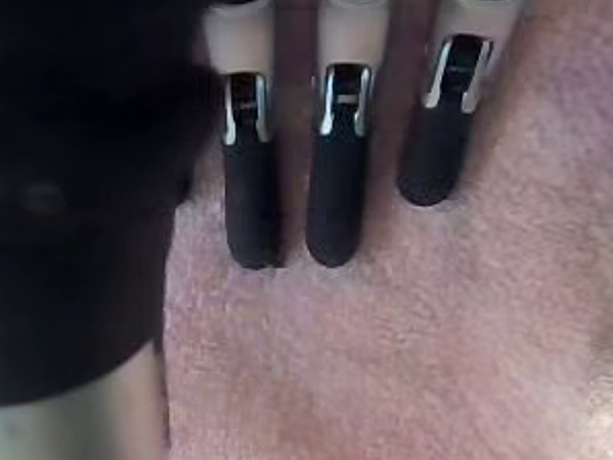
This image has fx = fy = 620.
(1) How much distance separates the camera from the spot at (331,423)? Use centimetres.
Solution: 15.6 cm
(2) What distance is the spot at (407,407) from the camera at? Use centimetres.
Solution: 15.6 cm
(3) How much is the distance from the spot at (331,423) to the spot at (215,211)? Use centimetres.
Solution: 6.1 cm
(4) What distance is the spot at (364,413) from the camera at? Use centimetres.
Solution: 15.6 cm
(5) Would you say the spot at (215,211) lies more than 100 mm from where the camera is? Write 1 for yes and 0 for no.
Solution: 1
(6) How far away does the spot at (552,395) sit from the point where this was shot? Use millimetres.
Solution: 154 mm
